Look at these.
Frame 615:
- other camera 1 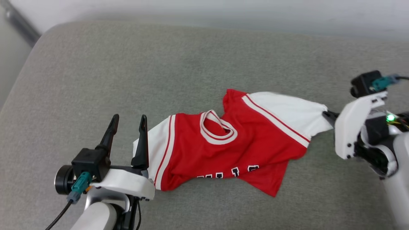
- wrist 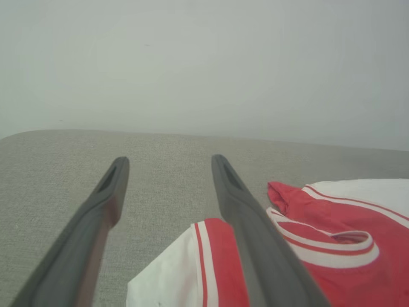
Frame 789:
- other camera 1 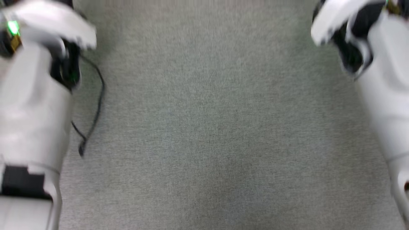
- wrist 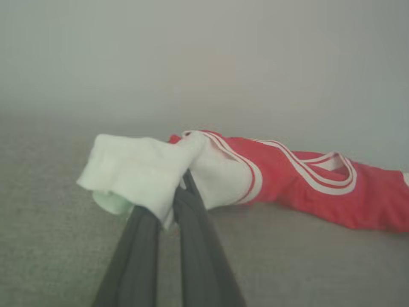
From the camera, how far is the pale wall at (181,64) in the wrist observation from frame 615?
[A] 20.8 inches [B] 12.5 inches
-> A
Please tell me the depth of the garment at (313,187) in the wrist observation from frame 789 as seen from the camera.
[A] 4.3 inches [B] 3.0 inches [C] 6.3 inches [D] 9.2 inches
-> D
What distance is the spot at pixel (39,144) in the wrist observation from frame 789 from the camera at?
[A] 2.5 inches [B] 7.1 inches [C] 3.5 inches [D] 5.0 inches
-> B
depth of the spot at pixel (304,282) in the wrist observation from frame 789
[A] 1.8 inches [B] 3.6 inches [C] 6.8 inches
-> C
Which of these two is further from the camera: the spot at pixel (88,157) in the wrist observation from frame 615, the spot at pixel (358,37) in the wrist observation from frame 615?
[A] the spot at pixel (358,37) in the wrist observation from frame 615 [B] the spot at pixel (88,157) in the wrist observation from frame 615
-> A
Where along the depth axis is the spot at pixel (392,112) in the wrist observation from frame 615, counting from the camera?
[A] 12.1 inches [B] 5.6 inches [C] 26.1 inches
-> C
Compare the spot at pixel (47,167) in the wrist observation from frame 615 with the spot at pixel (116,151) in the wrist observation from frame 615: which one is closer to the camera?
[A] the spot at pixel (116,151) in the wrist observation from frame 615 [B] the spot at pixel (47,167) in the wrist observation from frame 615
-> B
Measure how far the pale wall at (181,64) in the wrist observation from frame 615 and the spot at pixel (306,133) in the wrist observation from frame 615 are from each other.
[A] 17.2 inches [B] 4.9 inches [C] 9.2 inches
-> A
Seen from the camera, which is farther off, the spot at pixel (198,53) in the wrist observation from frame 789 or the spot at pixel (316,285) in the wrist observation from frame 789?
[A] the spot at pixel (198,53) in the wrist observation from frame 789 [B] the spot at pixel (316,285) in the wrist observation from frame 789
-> A
